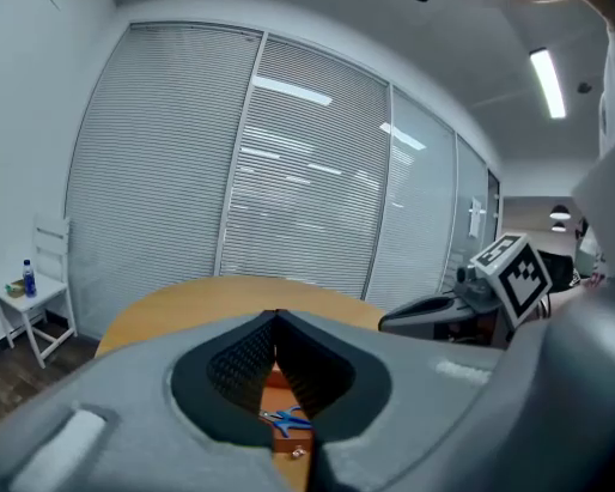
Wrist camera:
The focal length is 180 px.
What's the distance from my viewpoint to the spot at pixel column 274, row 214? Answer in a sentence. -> The distance from the camera to the spot at pixel column 274, row 214 is 106.1 centimeters.
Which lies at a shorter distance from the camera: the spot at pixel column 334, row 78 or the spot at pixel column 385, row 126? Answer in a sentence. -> Depth-wise, of the spot at pixel column 334, row 78 and the spot at pixel column 385, row 126, the nearer is the spot at pixel column 334, row 78.
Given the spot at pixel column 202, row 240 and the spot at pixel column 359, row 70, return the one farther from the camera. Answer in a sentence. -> In this photo, of the spot at pixel column 202, row 240 and the spot at pixel column 359, row 70, the more distant one is the spot at pixel column 359, row 70.
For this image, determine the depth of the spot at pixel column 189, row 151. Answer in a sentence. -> The spot at pixel column 189, row 151 has a depth from the camera of 80.3 centimeters.
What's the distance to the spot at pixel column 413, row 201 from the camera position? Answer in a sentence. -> Seen from the camera, the spot at pixel column 413, row 201 lies at a depth of 148.8 centimeters.
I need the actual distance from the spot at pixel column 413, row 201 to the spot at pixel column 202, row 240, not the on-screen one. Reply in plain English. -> Straight-line distance, the spot at pixel column 413, row 201 to the spot at pixel column 202, row 240: 167.8 centimeters.
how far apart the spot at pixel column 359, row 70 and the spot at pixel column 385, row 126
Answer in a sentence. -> The spot at pixel column 359, row 70 and the spot at pixel column 385, row 126 are 53.2 centimeters apart.
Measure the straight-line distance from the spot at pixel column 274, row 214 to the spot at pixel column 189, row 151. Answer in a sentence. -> The estimated distance from the spot at pixel column 189, row 151 to the spot at pixel column 274, row 214 is 63.4 centimeters.
